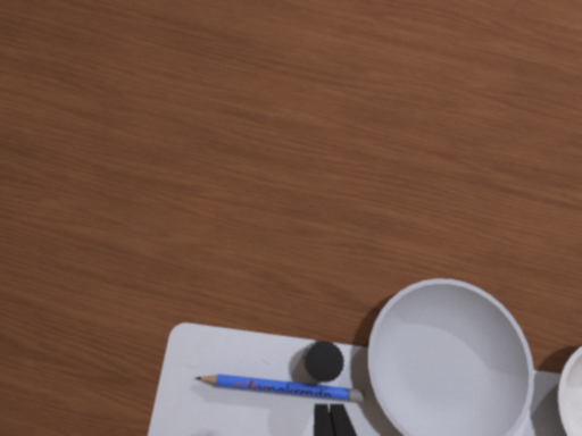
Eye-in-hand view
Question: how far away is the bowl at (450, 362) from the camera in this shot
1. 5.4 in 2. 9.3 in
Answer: 2. 9.3 in

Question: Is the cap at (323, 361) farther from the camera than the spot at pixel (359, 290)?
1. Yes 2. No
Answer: 2. No

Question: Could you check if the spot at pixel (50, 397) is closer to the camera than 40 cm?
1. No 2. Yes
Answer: 2. Yes

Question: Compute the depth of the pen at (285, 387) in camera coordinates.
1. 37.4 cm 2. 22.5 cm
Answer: 2. 22.5 cm

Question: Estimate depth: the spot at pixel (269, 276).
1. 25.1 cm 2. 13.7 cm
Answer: 1. 25.1 cm

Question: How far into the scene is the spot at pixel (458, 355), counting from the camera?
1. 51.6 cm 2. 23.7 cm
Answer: 2. 23.7 cm

